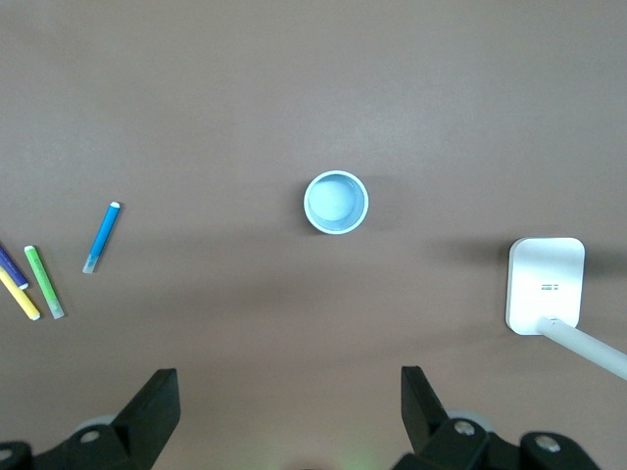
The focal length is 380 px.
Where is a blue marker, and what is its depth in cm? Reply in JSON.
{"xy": [114, 208], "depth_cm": 62.0}
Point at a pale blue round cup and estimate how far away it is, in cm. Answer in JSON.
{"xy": [336, 196], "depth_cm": 62.0}
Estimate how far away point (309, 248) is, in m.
0.64
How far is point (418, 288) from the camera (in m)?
0.65
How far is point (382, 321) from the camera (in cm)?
65.9
